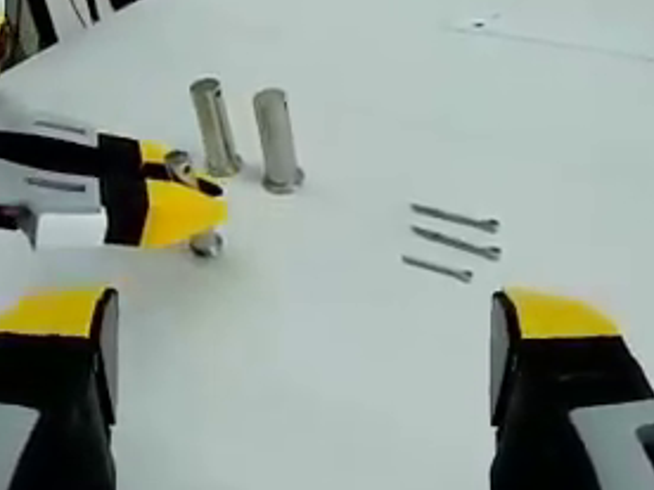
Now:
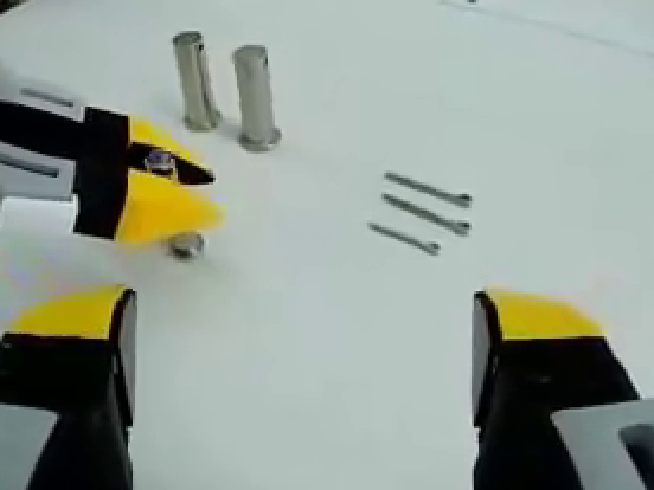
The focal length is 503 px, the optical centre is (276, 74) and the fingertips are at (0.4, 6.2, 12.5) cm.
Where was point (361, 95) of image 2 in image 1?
[379, 129]
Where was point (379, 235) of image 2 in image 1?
[411, 267]
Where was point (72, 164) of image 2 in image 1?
[96, 181]
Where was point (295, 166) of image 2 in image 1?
[320, 204]
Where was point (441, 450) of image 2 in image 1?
[457, 459]
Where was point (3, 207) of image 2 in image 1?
[40, 224]
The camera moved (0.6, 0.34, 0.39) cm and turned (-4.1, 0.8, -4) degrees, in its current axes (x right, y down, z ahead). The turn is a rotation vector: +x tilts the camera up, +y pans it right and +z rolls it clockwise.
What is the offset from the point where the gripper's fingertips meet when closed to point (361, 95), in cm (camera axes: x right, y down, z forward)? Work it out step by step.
In image 1: (379, 129)
Lens distortion: small
Without the rotation = (379, 129) rotated by (4.1, -0.8, 4) degrees = (368, 99)
Shift in x = 368 - 361 = 7 px, too small to triangulate
Depth by eye ≈ 35.5 cm
Right of the camera = (x - centre x) * depth / focal length = (361 - 276) * 35.5 / 503 = 6.0 cm
Down from the camera = (y - centre y) * depth / focal length = (95 - 74) * 35.5 / 503 = 1.5 cm
From the fingertips = (right, down, depth) - fingertips = (6.0, 1.5, 35.5) - (0.4, 6.2, 12.5) = (5.6, -4.7, 23.0) cm
Is that point where the fingertips would close? no
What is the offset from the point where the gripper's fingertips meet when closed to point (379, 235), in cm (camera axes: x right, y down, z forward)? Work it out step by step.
In image 1: (411, 267)
Lens distortion: too large to triangulate
Depth by eye ≈ 24.3 cm
Right of the camera ≈ 5.3 cm
Down from the camera ≈ 8.2 cm
From the fingertips = (right, down, depth) - fingertips = (5.3, 8.2, 24.3) - (0.4, 6.2, 12.5) = (4.9, 2.0, 11.8) cm
Is that point where the fingertips would close? no
